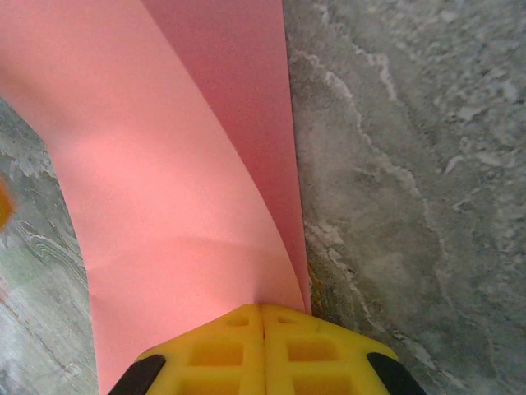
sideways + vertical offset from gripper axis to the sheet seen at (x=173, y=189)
The gripper should go 1.0 inches to the left and 1.4 inches up.

